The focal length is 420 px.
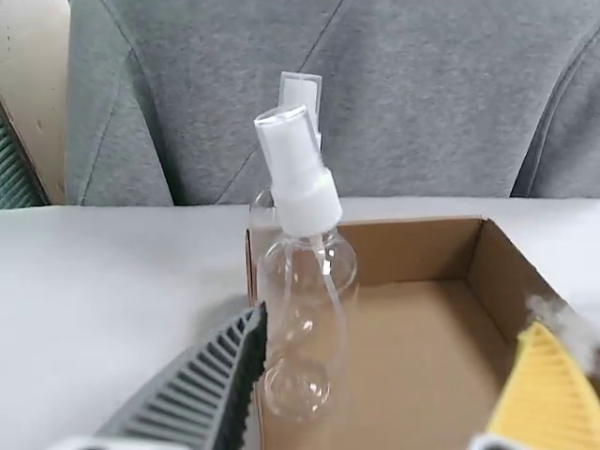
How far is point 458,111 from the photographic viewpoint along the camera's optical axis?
0.331 m

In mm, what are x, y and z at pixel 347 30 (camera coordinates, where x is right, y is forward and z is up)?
(31, 284, 131)

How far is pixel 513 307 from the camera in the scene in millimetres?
254

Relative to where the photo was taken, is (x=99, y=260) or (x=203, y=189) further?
(x=203, y=189)

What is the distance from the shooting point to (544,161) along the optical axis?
0.403m

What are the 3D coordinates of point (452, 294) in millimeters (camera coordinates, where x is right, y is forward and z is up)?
(103, 288, -47)

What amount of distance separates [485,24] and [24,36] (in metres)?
1.029

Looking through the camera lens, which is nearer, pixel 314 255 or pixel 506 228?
pixel 314 255

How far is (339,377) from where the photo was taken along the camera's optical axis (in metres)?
0.230

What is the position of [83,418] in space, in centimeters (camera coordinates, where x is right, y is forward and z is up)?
(-10.5, 20.5, -9.3)

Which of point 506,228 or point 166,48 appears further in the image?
point 506,228

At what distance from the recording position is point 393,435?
0.205 meters

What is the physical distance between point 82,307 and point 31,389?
0.058m

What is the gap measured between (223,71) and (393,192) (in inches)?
6.95

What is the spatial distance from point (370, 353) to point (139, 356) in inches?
5.15

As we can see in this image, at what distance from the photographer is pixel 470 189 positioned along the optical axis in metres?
0.387

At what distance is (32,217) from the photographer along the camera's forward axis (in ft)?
1.135

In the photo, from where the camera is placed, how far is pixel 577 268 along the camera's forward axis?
12.73 inches

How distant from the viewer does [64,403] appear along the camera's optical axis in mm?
211

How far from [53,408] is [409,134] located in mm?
295

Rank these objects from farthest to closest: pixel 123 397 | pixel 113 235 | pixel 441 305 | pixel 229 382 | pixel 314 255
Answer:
pixel 113 235 → pixel 441 305 → pixel 123 397 → pixel 314 255 → pixel 229 382

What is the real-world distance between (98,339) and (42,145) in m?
0.947

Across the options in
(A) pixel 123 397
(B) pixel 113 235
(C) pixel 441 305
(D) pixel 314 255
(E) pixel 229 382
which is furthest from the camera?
(B) pixel 113 235
